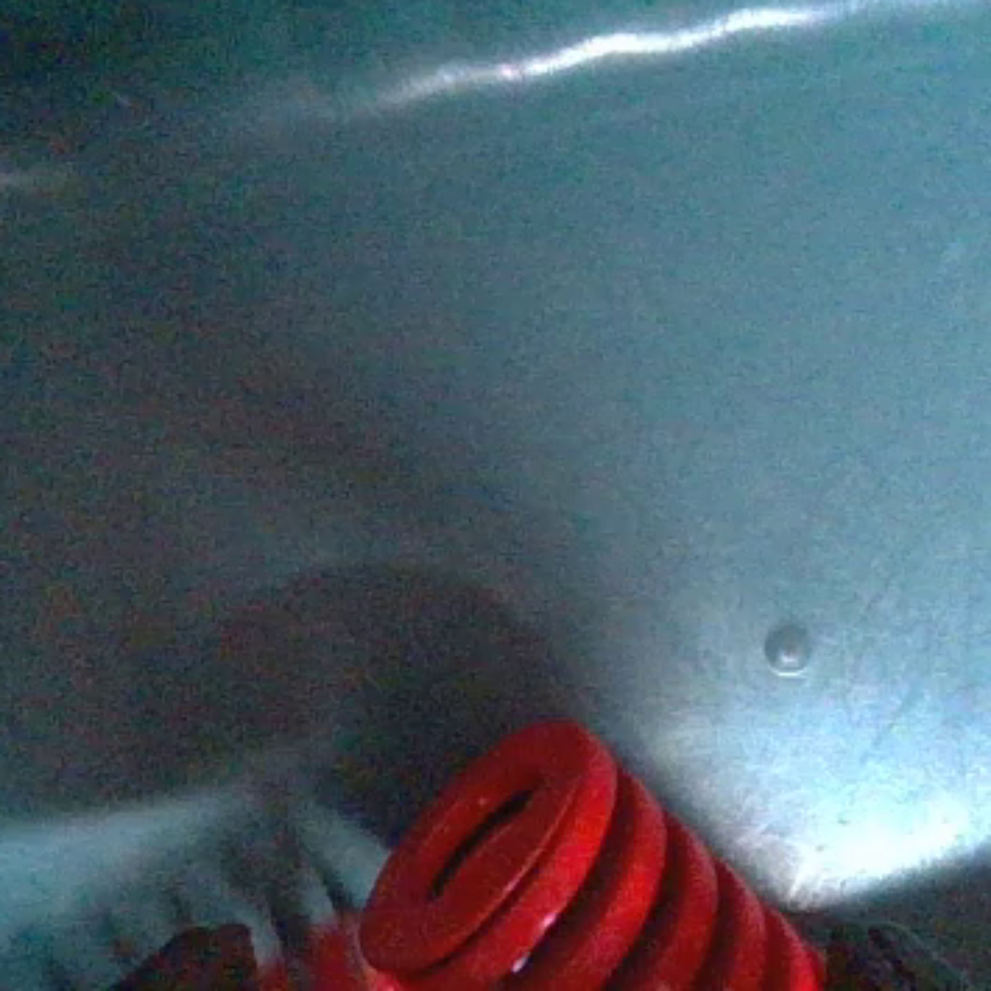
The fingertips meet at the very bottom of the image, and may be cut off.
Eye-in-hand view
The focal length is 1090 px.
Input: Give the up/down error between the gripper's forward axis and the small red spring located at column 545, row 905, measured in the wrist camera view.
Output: Up: 0.5 centimetres
